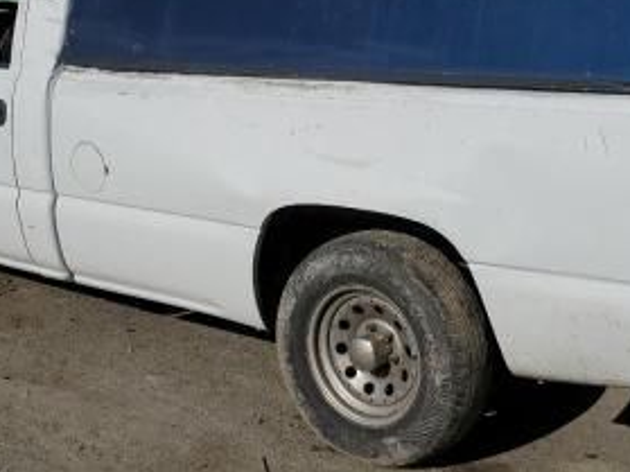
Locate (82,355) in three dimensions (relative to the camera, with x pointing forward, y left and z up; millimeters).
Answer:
(5260, 1088, -555)

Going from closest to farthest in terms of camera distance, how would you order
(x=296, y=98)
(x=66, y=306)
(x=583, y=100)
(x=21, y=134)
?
(x=583, y=100), (x=296, y=98), (x=21, y=134), (x=66, y=306)

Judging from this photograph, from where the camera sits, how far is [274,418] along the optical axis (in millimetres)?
4584

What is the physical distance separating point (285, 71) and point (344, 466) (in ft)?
4.87

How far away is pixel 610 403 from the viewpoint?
478cm

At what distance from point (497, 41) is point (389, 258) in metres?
0.85

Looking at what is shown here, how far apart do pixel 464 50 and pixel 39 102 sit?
2.06m

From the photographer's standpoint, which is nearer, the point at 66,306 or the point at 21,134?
the point at 21,134

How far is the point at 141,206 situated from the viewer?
459cm

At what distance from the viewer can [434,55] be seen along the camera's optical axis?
3747 mm

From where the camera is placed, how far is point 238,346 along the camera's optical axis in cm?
539

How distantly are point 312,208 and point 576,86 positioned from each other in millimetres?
1181

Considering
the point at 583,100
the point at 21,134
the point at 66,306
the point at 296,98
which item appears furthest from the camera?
the point at 66,306

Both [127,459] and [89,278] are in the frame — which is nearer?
[127,459]

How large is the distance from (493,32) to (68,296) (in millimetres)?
3264

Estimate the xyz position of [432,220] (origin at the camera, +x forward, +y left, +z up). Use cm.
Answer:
(375, -40, 6)

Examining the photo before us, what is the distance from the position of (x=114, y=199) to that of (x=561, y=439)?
6.79 ft

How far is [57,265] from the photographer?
5.09 m

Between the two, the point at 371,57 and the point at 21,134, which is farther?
the point at 21,134

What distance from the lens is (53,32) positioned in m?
4.85

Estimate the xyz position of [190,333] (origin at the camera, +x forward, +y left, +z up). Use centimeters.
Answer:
(557, 62, -48)

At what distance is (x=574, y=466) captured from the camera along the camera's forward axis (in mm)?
4200

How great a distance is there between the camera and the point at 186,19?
4.45 m
